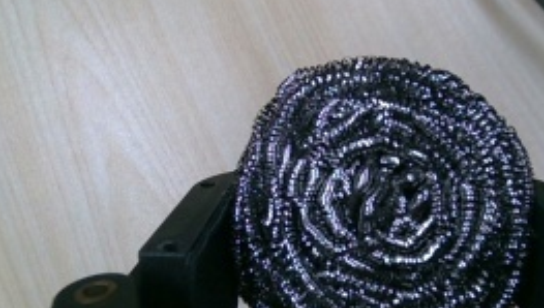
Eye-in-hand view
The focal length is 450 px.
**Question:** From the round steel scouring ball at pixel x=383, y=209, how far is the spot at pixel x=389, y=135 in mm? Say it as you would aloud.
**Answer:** twelve millimetres

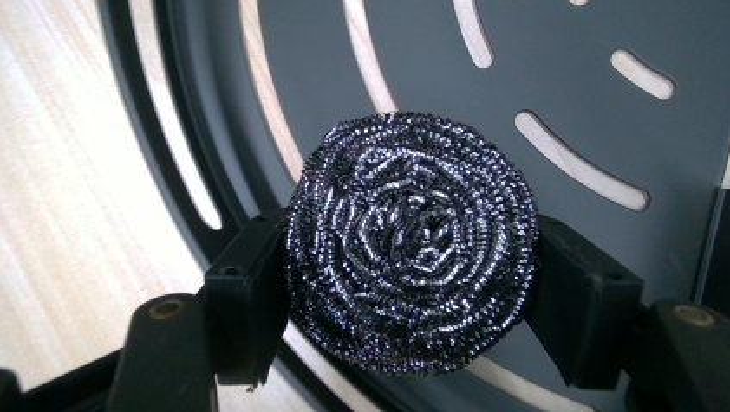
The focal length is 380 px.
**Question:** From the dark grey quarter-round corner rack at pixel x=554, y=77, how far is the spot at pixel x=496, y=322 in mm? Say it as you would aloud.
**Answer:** one hundred ten millimetres

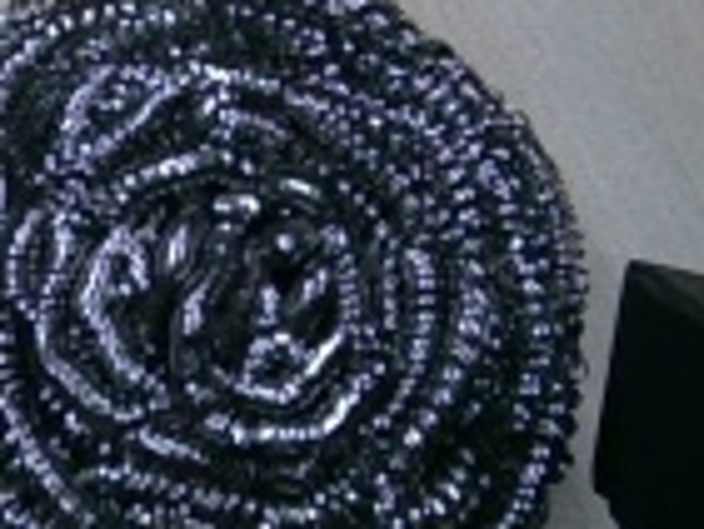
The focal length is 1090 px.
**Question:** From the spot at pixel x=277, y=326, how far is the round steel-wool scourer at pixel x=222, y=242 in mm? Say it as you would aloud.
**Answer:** seven millimetres

